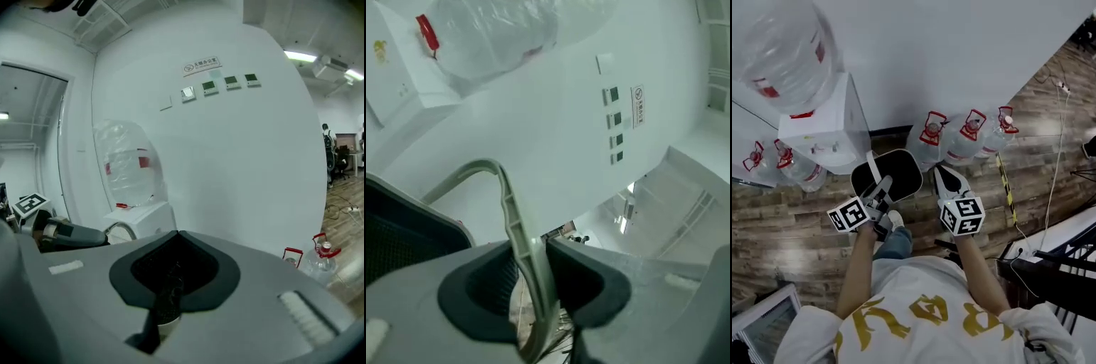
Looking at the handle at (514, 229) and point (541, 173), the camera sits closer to the handle at (514, 229).
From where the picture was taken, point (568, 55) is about 40.9cm away.
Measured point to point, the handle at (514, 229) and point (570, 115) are 57.9cm apart.
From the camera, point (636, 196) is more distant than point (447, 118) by 305.0cm.
